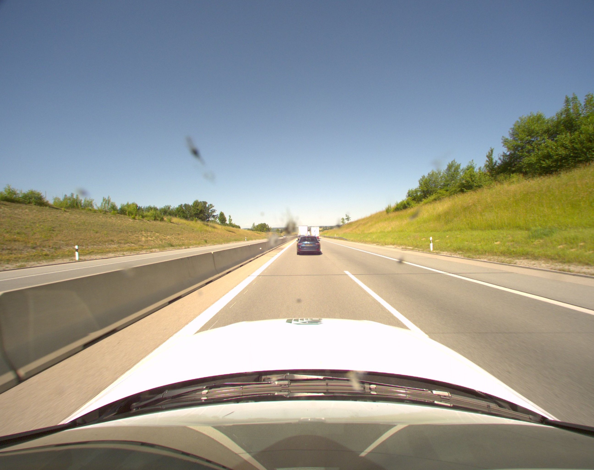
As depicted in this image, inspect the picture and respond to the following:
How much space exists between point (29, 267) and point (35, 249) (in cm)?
512

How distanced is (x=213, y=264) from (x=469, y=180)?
32.2 meters

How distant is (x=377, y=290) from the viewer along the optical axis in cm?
590

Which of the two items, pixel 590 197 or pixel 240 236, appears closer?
pixel 590 197

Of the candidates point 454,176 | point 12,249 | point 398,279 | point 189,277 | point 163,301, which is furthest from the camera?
point 454,176

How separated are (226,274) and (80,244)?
69.3ft

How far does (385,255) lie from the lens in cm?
1509

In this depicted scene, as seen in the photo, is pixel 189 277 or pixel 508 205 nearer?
pixel 189 277

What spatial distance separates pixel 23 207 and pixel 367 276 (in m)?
34.2

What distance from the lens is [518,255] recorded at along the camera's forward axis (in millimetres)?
11170

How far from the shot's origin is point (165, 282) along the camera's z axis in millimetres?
5475

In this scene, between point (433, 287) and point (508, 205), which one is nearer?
point (433, 287)

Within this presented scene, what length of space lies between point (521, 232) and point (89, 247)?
112 feet

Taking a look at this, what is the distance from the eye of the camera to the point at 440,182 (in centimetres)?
3865

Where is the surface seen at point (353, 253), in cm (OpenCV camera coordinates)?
(405, 151, 1722)

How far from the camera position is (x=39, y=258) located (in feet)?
51.7

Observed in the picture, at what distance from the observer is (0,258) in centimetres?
1417

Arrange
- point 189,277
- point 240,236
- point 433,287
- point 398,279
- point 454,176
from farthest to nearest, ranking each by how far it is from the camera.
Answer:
point 240,236 → point 454,176 → point 398,279 → point 189,277 → point 433,287

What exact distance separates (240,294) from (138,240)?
97.6 feet

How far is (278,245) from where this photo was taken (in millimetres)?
29924

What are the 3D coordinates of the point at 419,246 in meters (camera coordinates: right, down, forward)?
(10.88, 1.13, 20.51)

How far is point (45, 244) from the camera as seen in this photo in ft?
59.4

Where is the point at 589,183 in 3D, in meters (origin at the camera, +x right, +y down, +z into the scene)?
(17.37, -2.98, 13.41)
